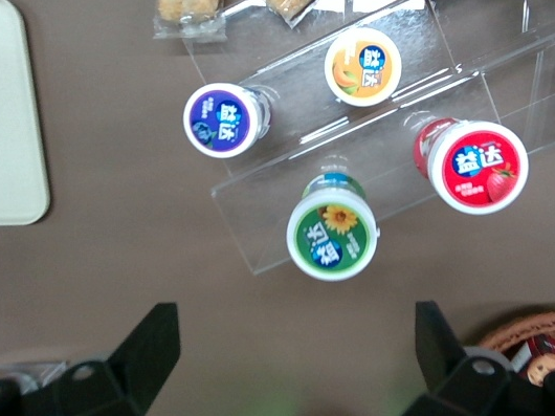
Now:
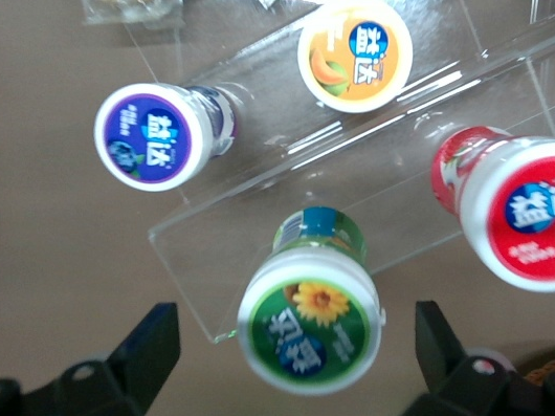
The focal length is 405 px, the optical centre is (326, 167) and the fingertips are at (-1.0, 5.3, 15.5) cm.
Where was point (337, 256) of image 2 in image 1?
[350, 193]
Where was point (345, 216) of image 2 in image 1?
[353, 179]
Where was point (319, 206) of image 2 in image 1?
[335, 172]
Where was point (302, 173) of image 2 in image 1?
[323, 149]
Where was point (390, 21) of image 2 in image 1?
[386, 45]
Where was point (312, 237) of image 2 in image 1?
[332, 185]
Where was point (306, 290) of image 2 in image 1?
[331, 211]
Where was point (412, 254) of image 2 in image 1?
[400, 210]
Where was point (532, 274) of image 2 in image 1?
[469, 202]
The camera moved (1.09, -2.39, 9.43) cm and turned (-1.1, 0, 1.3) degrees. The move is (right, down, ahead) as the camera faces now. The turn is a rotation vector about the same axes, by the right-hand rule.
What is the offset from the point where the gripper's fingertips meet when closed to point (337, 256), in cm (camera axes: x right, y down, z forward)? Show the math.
Match in image 1: (350, 193)
Lens distortion: small
Corrected for the turn = (350, 193) rotated by (1.1, 0, -1.3) degrees = (350, 185)
Disparity in y = 185 − 256 = -71 px
Pixels from centre = 185 − 167 = 18 px
Depth = (focal length × move down − pixels from centre × move ahead) ÷ disparity = (405 × (-2.39) − 18 × 9.43) ÷ (-71) = (-967.95 − 169.74) ÷ (-71) = -1137.69 ÷ (-71) = 16.0 cm
Right of the camera = (x − centre x) × depth ÷ focal length = (337 − 326) × 16.0 ÷ 405 = 0.4 cm
Down from the camera = (y − centre y) × depth ÷ focal length = (256 − 167) × 16.0 ÷ 405 = 3.5 cm
Offset = (right, down, depth) − fingertips = (0.4, 3.5, 16.0) − (-1.0, 5.3, 15.5) = (1.4, -1.8, 0.5) cm
Between the fingers? maybe
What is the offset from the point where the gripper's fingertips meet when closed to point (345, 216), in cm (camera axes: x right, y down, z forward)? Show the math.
Match in image 1: (353, 179)
Lens distortion: small
Corrected for the turn = (353, 179) rotated by (1.1, 0, -1.3) degrees = (353, 171)
Disparity in y = 171 − 216 = -45 px
Pixels from centre = 171 − 167 = 4 px
Depth = (focal length × move down − pixels from centre × move ahead) ÷ disparity = (405 × (-2.39) − 4 × 9.43) ÷ (-45) = (-967.95 − 37.72) ÷ (-45) = -1005.67 ÷ (-45) = 22.3 cm
Right of the camera = (x − centre x) × depth ÷ focal length = (345 − 326) × 22.3 ÷ 405 = 1.0 cm
Down from the camera = (y − centre y) × depth ÷ focal length = (216 − 167) × 22.3 ÷ 405 = 2.7 cm
Offset = (right, down, depth) − fingertips = (1.0, 2.7, 22.3) − (-1.0, 5.3, 15.5) = (2.0, -2.6, 6.8) cm
Between the fingers? no
